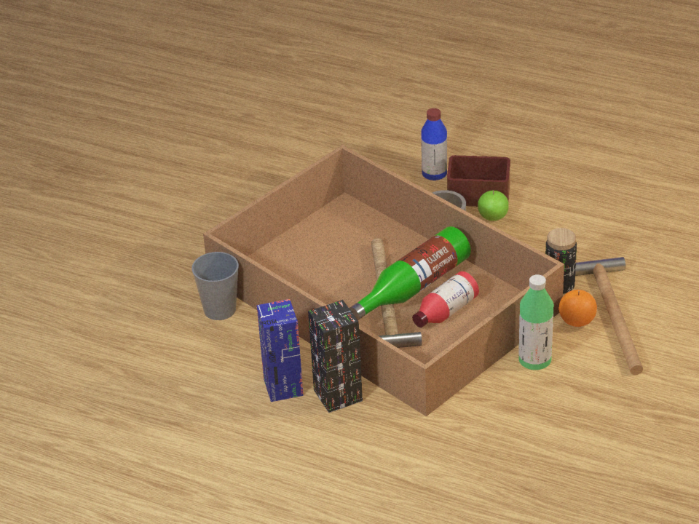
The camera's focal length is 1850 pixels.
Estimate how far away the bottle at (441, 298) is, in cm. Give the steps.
Real span ≈ 6.0 cm
Edge pixels: (435, 289), (453, 313)
Span in the image = √((453 - 435)² + (313 - 289)²) = 30 px
Distance from the camera = focal length · real span / span in the image = 1850 · 6.0 / 30 = 370.0 cm
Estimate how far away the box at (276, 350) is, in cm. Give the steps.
Real span ≈ 7.1 cm
Edge pixels: (261, 352), (299, 348)
Span in the image = √((299 - 261)² + (352 - 348)²) = 38 px
Distance from the camera = focal length · real span / span in the image = 1850 · 7.1 / 38 = 345.7 cm
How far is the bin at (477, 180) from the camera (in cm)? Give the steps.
Real span ≈ 13.0 cm
Edge pixels: (447, 180), (509, 182)
Span in the image = √((509 - 447)² + (182 - 180)²) = 62 px
Distance from the camera = focal length · real span / span in the image = 1850 · 13.0 / 62 = 387.9 cm
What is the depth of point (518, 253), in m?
3.652
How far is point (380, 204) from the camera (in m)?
3.905
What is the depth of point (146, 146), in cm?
414.1
